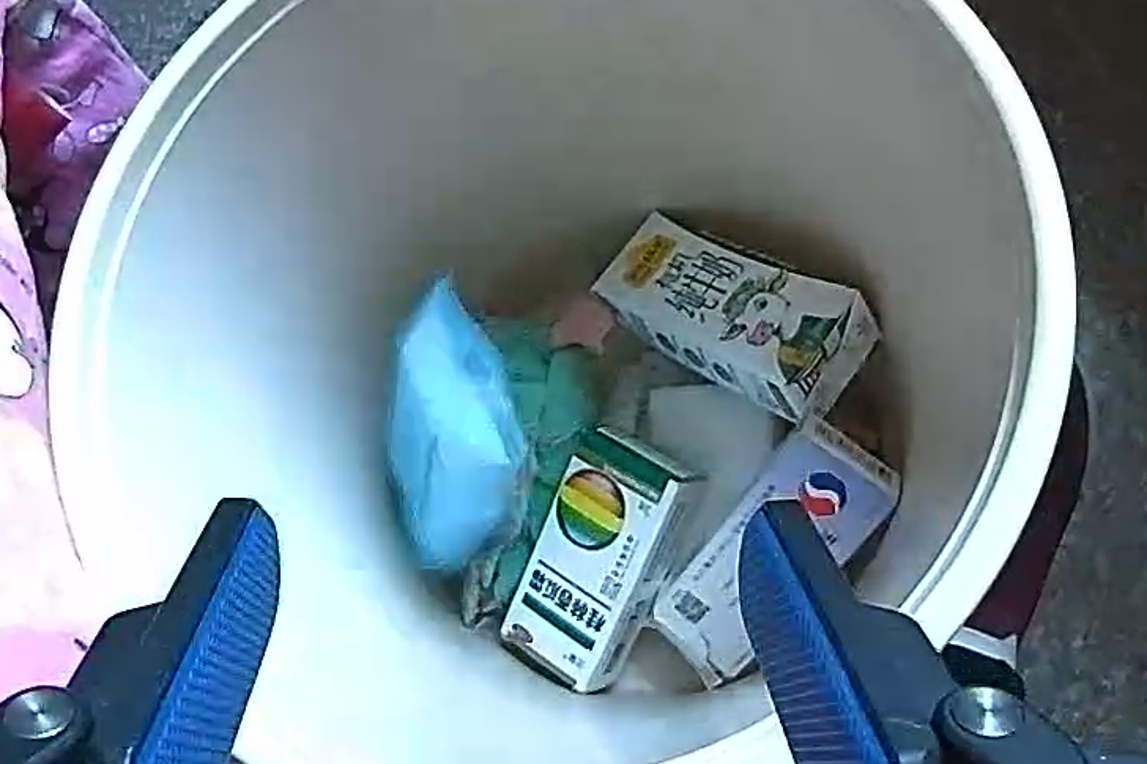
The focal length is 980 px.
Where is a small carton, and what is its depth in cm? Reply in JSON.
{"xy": [779, 336], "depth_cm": 35.6}
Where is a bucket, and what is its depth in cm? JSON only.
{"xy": [515, 59], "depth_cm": 34.6}
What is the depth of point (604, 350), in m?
0.42
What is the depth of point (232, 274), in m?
0.33
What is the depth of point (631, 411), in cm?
41.6
